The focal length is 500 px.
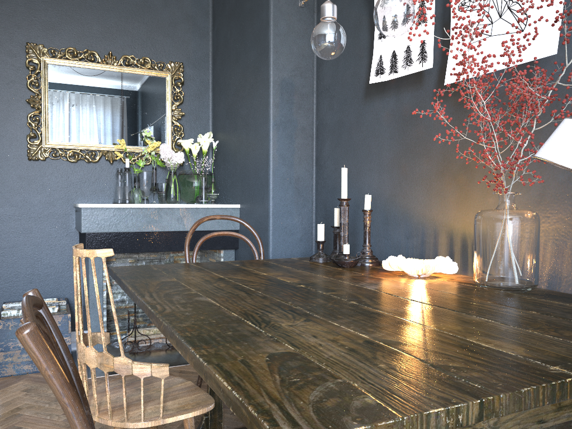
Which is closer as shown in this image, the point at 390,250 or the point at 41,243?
the point at 390,250

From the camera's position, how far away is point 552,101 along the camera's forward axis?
1459 millimetres

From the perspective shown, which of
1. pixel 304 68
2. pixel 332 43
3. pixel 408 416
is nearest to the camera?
pixel 408 416

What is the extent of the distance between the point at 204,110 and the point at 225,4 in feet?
2.53

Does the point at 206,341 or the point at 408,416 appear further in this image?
the point at 206,341

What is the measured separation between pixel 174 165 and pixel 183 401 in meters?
2.35

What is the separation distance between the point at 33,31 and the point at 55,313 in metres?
1.87

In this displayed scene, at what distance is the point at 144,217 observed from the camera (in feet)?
10.0

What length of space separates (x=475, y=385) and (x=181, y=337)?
0.52 m

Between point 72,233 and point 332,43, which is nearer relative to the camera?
point 332,43

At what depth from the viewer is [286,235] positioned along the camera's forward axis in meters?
2.93

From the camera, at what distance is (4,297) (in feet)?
10.7

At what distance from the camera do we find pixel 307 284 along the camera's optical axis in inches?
61.2

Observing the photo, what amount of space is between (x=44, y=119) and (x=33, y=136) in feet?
0.44

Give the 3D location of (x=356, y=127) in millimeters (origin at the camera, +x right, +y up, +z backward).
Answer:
(368, 501, -2601)

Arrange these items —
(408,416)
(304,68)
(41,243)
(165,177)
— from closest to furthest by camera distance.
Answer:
1. (408,416)
2. (304,68)
3. (41,243)
4. (165,177)

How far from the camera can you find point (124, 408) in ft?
4.44

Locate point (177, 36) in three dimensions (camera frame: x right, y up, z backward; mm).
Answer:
(-807, 1392, -3700)

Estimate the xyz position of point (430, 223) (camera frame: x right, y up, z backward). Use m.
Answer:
(0.62, 0.00, -2.10)

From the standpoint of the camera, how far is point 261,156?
9.78ft

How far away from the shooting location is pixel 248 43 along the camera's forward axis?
3146 mm

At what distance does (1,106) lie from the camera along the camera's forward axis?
3218 millimetres

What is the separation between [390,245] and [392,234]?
53 millimetres
